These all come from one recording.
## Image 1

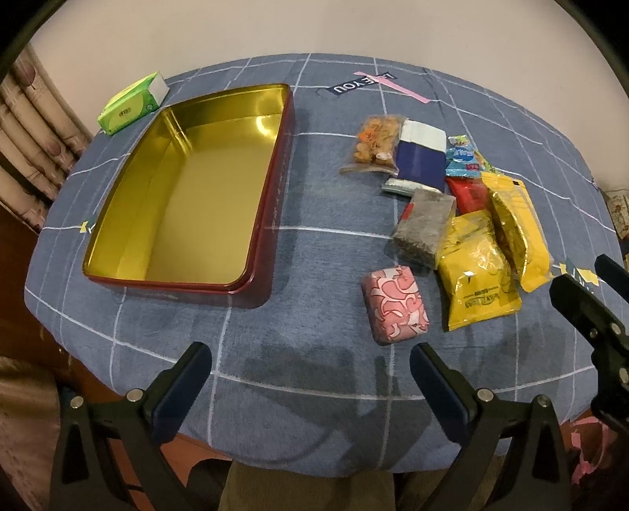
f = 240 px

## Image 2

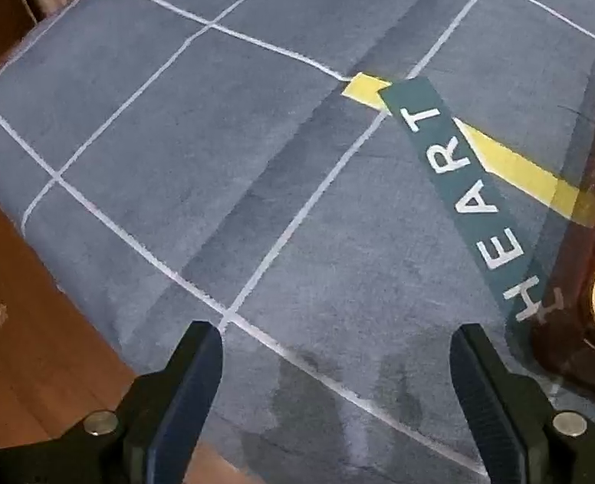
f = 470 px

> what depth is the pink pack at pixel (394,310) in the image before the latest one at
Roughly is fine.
approximately 15 centimetres
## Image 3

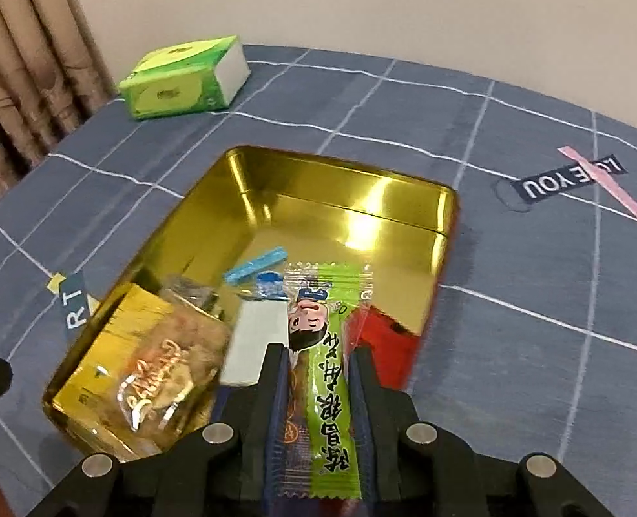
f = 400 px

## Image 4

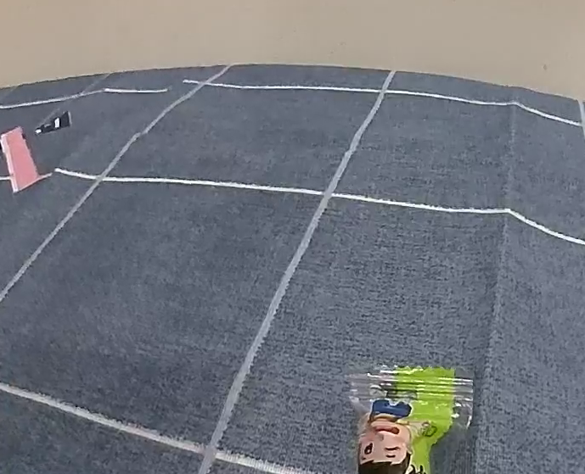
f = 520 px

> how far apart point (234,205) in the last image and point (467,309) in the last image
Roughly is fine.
approximately 11 centimetres
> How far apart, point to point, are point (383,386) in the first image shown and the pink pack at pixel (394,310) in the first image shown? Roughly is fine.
approximately 6 centimetres
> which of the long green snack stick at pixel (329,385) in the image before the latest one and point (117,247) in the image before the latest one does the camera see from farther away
point (117,247) in the image before the latest one
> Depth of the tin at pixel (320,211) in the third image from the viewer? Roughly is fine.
approximately 30 centimetres
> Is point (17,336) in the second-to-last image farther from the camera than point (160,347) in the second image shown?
yes
